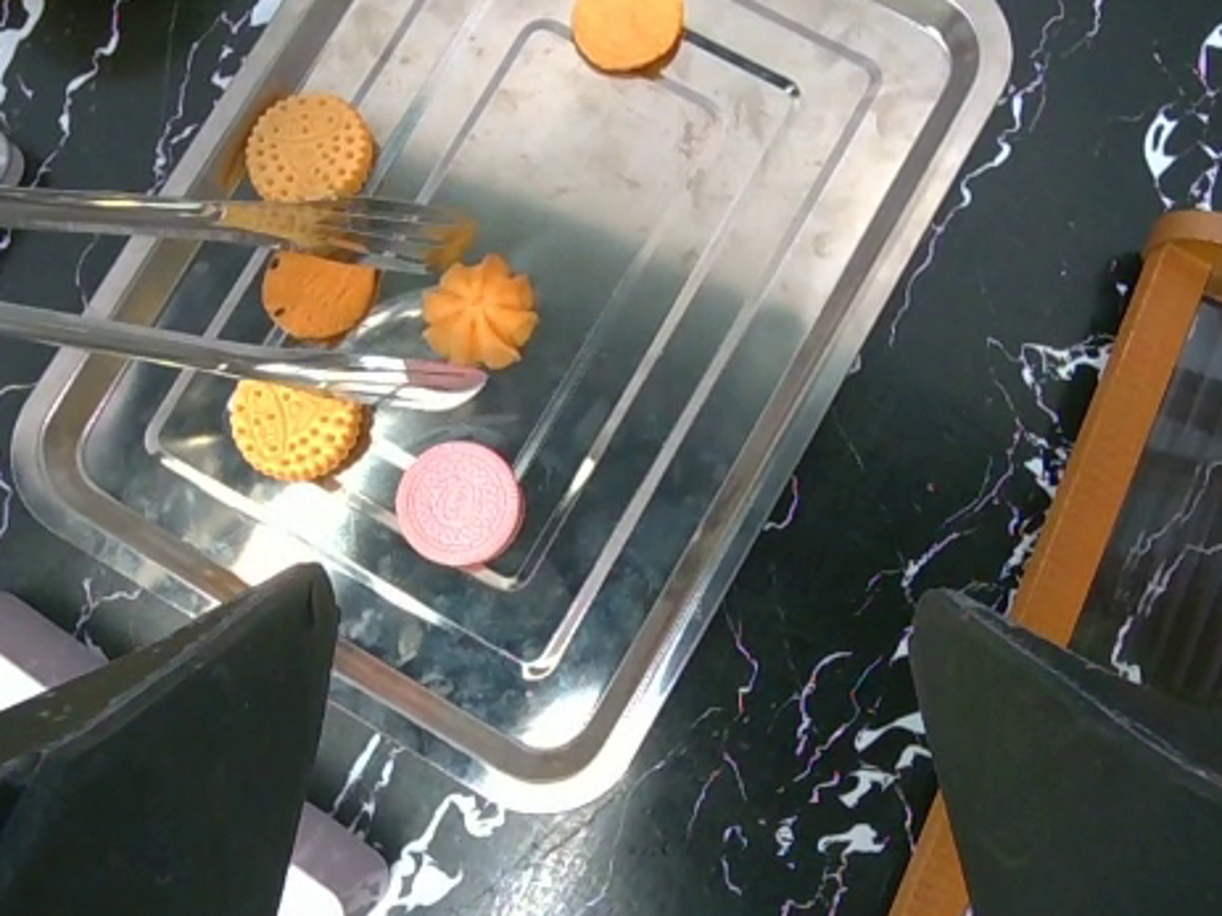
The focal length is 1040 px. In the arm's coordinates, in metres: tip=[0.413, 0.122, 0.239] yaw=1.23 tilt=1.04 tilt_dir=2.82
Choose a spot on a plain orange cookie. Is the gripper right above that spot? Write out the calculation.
Plain orange cookie: pixel (626, 17)
Spot straight below the gripper: (640, 636)
Offset right in the picture ≈ -0.002 m
Offset up in the picture ≈ 0.234 m
Picture right, in the arm's axes = (cos(yaw), sin(yaw)) = (cos(1.23), sin(1.23)) = (0.334, 0.942)
Picture up, in the arm's axes = (-sin(yaw), cos(yaw)) = (-0.942, 0.334)
Move = offset right × picture right + offset up × picture up = -0.002 × (0.334, 0.942) + 0.234 × (-0.942, 0.334) = (-0.221, 0.076) m
New position = tip + move = (0.413, 0.122) + (-0.221, 0.076) = (0.192, 0.198) m
Distance to move = √((-0.221)² + 0.076²) = 0.234 m
Lined up (within 0.02 m)? 0.234 ≥ 0.02, so no
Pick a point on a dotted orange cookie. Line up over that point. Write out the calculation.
Dotted orange cookie: pixel (299, 436)
Spot straight below the gripper: (640, 636)
Offset right in the picture ≈ -0.122 m
Offset up in the picture ≈ 0.072 m
Picture right, in the arm's axes = (cos(yaw), sin(yaw)) = (cos(1.23), sin(1.23)) = (0.334, 0.942)
Picture up, in the arm's axes = (-sin(yaw), cos(yaw)) = (-0.942, 0.334)
Move = offset right × picture right + offset up × picture up = -0.122 × (0.334, 0.942) + 0.072 × (-0.942, 0.334) = (-0.109, -0.091) m
New position = tip + move = (0.413, 0.122) + (-0.109, -0.091) = (0.304, 0.031) m
Distance to move = √((-0.109)² + (-0.091)²) = 0.142 m
Already lined up (within 0.02 m)? 0.142 ≥ 0.02, so no
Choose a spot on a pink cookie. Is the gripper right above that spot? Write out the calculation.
Pink cookie: pixel (457, 502)
Spot straight below the gripper: (640, 636)
Offset right in the picture ≈ -0.065 m
Offset up in the picture ≈ 0.048 m
Picture right, in the arm's axes = (cos(yaw), sin(yaw)) = (cos(1.23), sin(1.23)) = (0.334, 0.942)
Picture up, in the arm's axes = (-sin(yaw), cos(yaw)) = (-0.942, 0.334)
Move = offset right × picture right + offset up × picture up = -0.065 × (0.334, 0.942) + 0.048 × (-0.942, 0.334) = (-0.067, -0.045) m
New position = tip + move = (0.413, 0.122) + (-0.067, -0.045) = (0.346, 0.077) m
Distance to move = √((-0.067)² + (-0.045)²) = 0.081 m
Lined up (within 0.02 m)? 0.081 ≥ 0.02, so no
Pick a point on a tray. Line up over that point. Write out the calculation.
Tray: pixel (713, 220)
Spot straight below the gripper: (640, 636)
Offset right in the picture ≈ 0.029 m
Offset up in the picture ≈ 0.155 m
Picture right, in the arm's axes = (cos(yaw), sin(yaw)) = (cos(1.23), sin(1.23)) = (0.334, 0.942)
Picture up, in the arm's axes = (-sin(yaw), cos(yaw)) = (-0.942, 0.334)
Move = offset right × picture right + offset up × picture up = 0.029 × (0.334, 0.942) + 0.155 × (-0.942, 0.334) = (-0.136, 0.079) m
New position = tip + move = (0.413, 0.122) + (-0.136, 0.079) = (0.277, 0.201) m
Distance to move = √((-0.136)² + 0.079²) = 0.157 m
Already lined up (within 0.02 m)? 0.157 ≥ 0.02, so no
